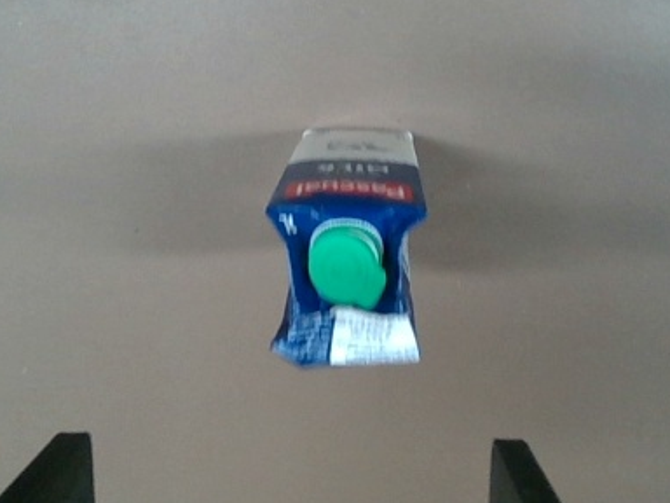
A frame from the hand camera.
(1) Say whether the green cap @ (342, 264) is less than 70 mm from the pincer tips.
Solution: No.
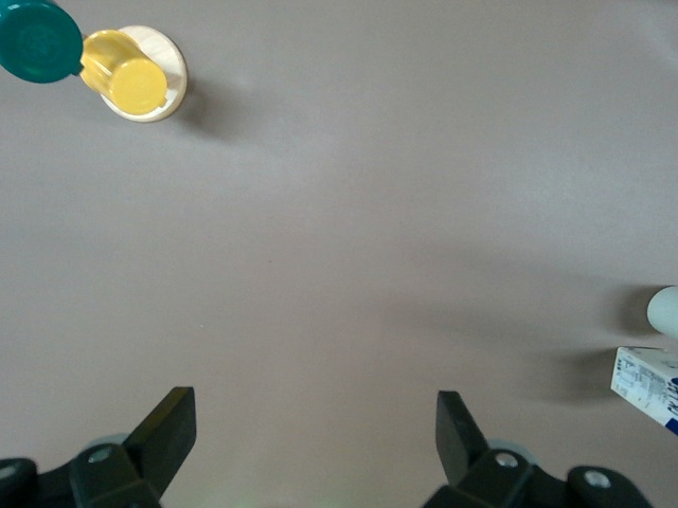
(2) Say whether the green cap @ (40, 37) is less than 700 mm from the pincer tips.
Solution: Yes.
